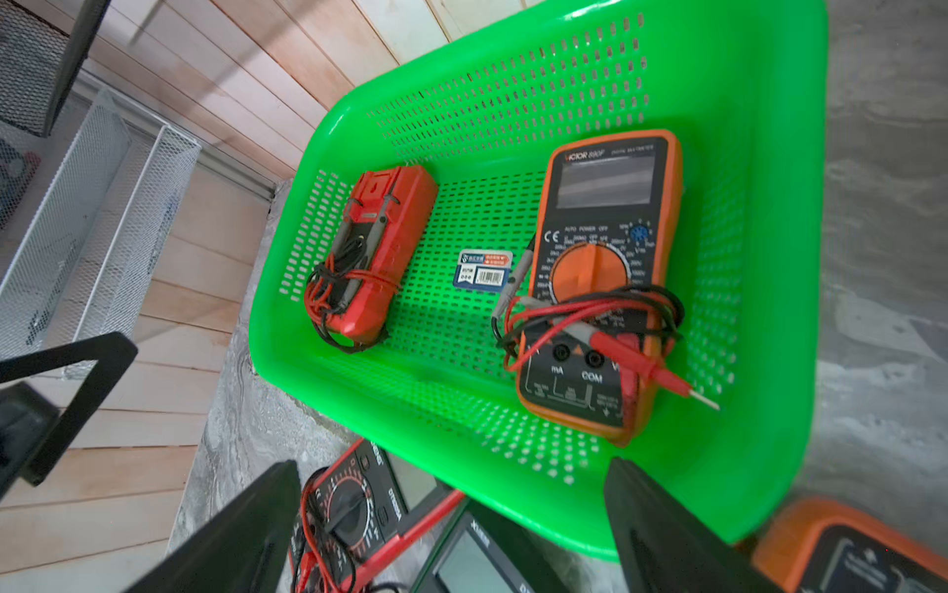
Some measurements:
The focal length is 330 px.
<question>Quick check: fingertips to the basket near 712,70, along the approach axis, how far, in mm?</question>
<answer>about 145 mm</answer>
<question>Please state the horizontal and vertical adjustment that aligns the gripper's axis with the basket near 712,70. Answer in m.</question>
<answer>right: 0.136 m, up: 0.107 m</answer>
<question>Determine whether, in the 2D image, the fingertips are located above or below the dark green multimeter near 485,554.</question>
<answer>above</answer>
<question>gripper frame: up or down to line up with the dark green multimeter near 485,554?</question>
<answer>down</answer>
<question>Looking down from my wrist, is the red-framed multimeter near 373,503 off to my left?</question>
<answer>yes</answer>
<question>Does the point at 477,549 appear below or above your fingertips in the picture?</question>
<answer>below</answer>
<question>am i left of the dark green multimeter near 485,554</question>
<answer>yes</answer>
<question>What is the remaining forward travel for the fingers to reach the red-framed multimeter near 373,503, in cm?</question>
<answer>about 10.1 cm</answer>
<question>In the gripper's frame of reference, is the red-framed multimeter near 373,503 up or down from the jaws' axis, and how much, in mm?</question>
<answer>down: 166 mm</answer>
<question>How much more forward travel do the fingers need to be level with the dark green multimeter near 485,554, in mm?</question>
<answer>about 56 mm</answer>
